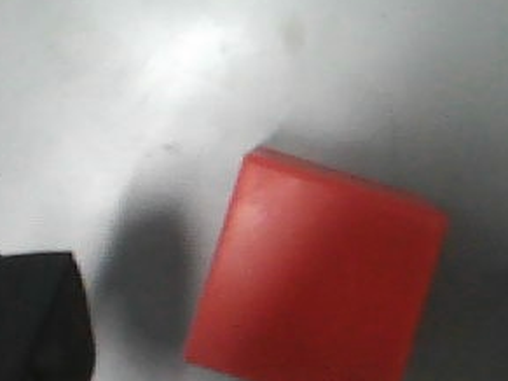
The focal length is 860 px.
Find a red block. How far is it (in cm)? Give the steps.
Pixel: (327, 254)
Edges: (216, 252), (420, 314)
Apparent span = sqrt((420 - 216)^2 + (314 - 252)^2) = 213 px
Physical span ≈ 3.3 cm
Depth = focal length * physical span / apparent span = 860 * 3.3 / 213 = 13.3 cm
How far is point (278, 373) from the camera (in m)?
0.13
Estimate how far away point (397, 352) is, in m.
0.13
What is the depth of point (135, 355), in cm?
17.9
